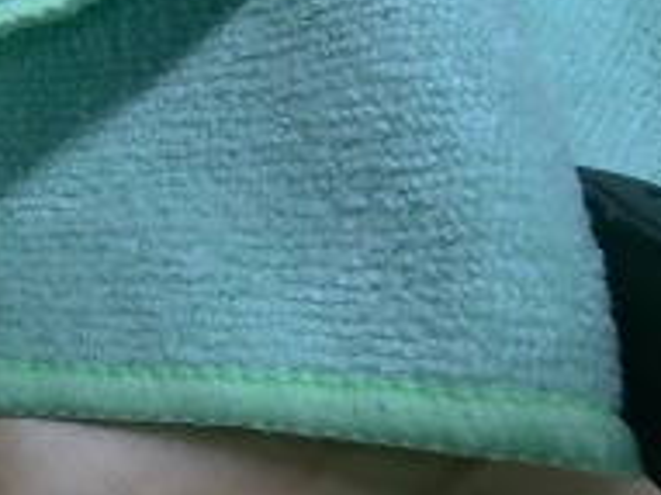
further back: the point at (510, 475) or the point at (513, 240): the point at (510, 475)
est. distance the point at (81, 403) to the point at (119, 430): 0.3 inches
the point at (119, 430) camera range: 3.5 inches
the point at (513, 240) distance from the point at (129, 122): 1.7 inches
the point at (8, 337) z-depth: 3.3 inches
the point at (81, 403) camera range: 3.4 inches
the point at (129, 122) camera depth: 3.3 inches
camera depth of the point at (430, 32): 3.2 inches
